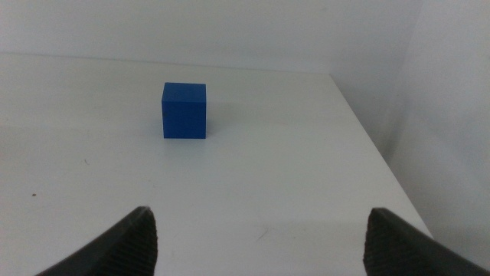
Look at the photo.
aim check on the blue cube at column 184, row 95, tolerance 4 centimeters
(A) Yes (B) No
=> B
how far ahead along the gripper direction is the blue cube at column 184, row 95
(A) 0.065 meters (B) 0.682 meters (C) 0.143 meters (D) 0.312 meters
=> D
